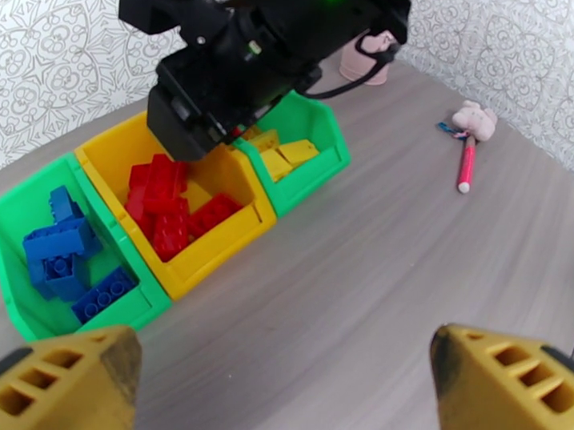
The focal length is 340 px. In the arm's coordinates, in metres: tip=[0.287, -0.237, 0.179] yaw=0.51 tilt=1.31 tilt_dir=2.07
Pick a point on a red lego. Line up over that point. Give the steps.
Red lego: pixel (222, 206)
Spot straight below the gripper: (267, 419)
Gap right in the image ≈ -0.048 m
Gap up in the image ≈ 0.191 m
Image right, in the arm's axes = (cos(yaw), sin(yaw)) = (cos(0.51), sin(0.51)) = (0.873, 0.488)
Image up, in the arm's axes = (-sin(yaw), cos(yaw)) = (-0.488, 0.873)
Move = gap right × image right + gap up × image up = -0.048 × (0.873, 0.488) + 0.191 × (-0.488, 0.873) = (-0.135, 0.143) m
Target = tip + move = (0.287, -0.237) + (-0.135, 0.143) = (0.152, -0.094) m
Length of the move = √((-0.135)² + 0.143²) = 0.197 m
Lined up to begin with (within 0.02 m)? 0.197 ≥ 0.02, so no
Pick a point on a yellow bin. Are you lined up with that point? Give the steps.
Yellow bin: pixel (106, 158)
Spot straight below the gripper: (267, 419)
Gap right in the image ≈ -0.178 m
Gap up in the image ≈ 0.224 m
Image right, in the arm's axes = (cos(yaw), sin(yaw)) = (cos(0.51), sin(0.51)) = (0.873, 0.488)
Image up, in the arm's axes = (-sin(yaw), cos(yaw)) = (-0.488, 0.873)
Move = gap right × image right + gap up × image up = -0.178 × (0.873, 0.488) + 0.224 × (-0.488, 0.873) = (-0.265, 0.109) m
Target = tip + move = (0.287, -0.237) + (-0.265, 0.109) = (0.022, -0.128) m
Length of the move = √((-0.265)² + 0.109²) = 0.287 m
Lined up (within 0.02 m)? 0.287 ≥ 0.02, so no
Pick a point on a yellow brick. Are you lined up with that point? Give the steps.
Yellow brick: pixel (298, 152)
Spot straight below the gripper: (267, 419)
Gap right in the image ≈ 0.027 m
Gap up in the image ≈ 0.264 m
Image right, in the arm's axes = (cos(yaw), sin(yaw)) = (cos(0.51), sin(0.51)) = (0.873, 0.488)
Image up, in the arm's axes = (-sin(yaw), cos(yaw)) = (-0.488, 0.873)
Move = gap right × image right + gap up × image up = 0.027 × (0.873, 0.488) + 0.264 × (-0.488, 0.873) = (-0.105, 0.244) m
Target = tip + move = (0.287, -0.237) + (-0.105, 0.244) = (0.182, 0.007) m
Length of the move = √((-0.105)² + 0.244²) = 0.266 m
Lined up (within 0.02 m)? 0.266 ≥ 0.02, so no
